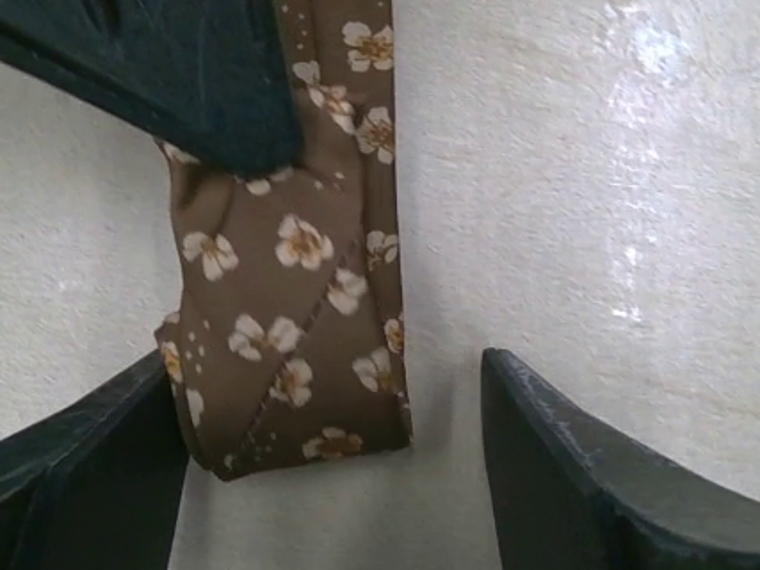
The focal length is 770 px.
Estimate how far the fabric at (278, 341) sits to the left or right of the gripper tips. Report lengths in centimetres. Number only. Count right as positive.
-0.8
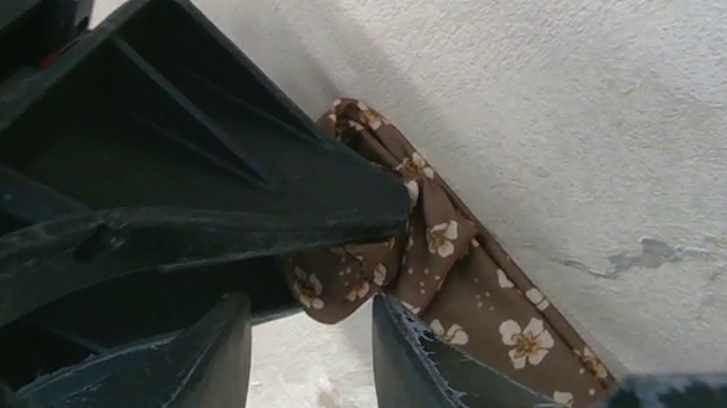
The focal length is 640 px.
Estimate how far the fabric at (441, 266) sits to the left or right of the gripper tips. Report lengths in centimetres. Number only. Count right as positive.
3.4
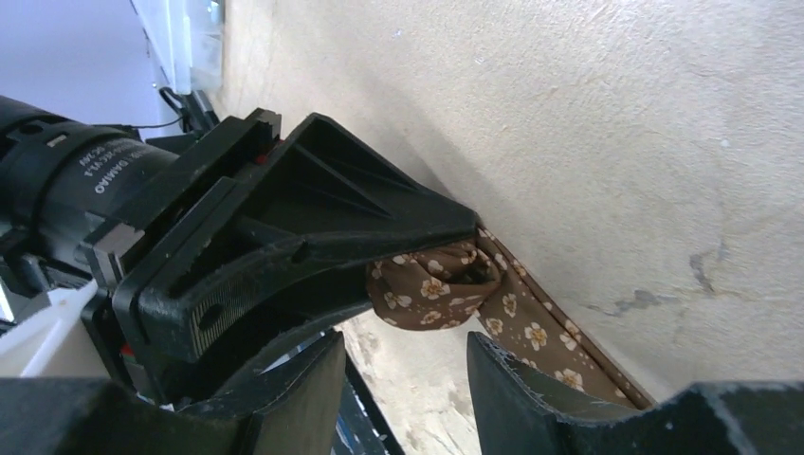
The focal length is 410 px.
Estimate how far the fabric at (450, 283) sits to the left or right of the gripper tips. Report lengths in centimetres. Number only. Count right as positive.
1.9
